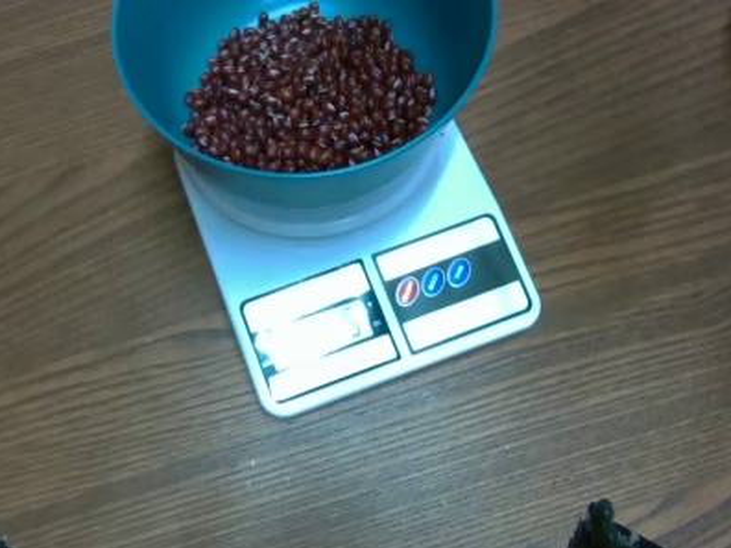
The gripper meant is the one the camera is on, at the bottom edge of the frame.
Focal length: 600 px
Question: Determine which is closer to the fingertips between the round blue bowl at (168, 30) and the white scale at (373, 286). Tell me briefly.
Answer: The white scale — that one's closer.

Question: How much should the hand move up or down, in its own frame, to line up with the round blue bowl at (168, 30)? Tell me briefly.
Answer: It's 7.7 cm up.

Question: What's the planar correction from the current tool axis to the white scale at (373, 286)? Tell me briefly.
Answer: Shift 4.2 cm right and 4.2 cm down.

